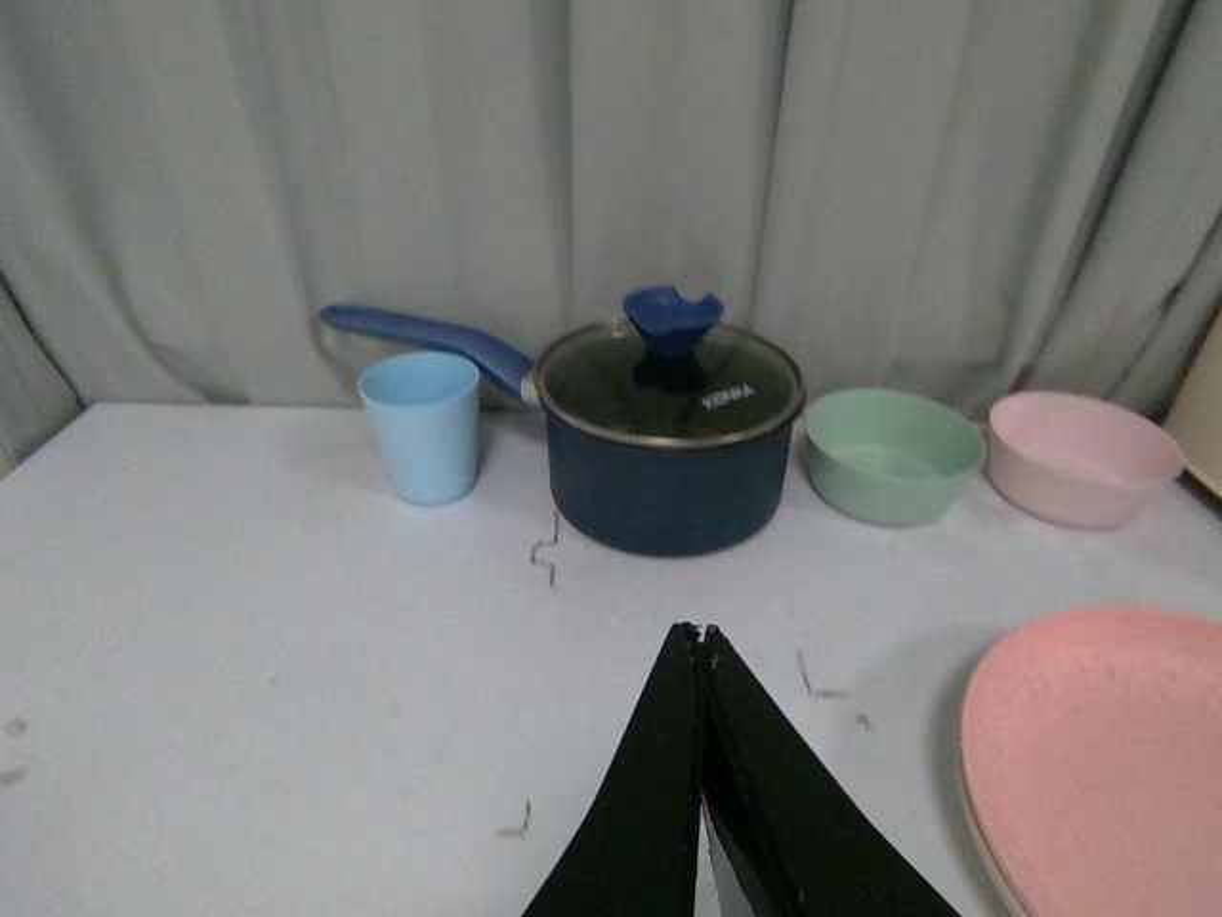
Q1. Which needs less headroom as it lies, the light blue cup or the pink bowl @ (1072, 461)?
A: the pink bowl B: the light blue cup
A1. A: the pink bowl

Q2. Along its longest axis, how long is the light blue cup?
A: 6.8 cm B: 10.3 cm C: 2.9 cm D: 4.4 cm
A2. B: 10.3 cm

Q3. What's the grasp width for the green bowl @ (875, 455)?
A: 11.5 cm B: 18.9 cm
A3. A: 11.5 cm

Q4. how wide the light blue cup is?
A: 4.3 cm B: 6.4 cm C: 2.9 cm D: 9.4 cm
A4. B: 6.4 cm

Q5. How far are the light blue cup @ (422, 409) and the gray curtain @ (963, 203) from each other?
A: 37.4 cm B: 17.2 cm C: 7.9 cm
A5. A: 37.4 cm

